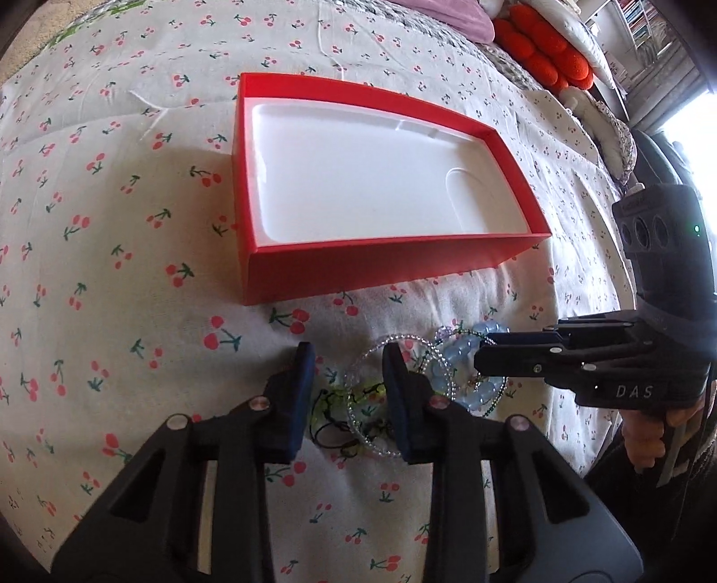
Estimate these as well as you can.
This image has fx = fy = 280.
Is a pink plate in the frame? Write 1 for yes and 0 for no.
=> 0
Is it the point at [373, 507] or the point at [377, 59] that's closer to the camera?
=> point at [373, 507]
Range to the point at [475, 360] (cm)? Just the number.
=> 14.1
